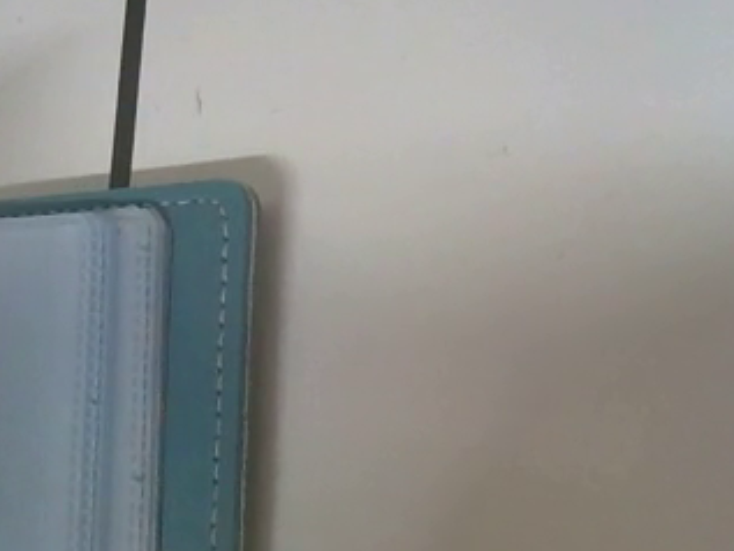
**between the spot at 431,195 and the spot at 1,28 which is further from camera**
The spot at 1,28

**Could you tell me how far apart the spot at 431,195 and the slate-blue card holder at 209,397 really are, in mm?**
39 mm

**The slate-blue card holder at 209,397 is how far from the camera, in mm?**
118 mm

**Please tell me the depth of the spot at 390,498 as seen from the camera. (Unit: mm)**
118 mm

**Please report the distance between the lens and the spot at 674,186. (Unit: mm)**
112 mm

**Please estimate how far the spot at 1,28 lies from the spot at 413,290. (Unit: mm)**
89 mm

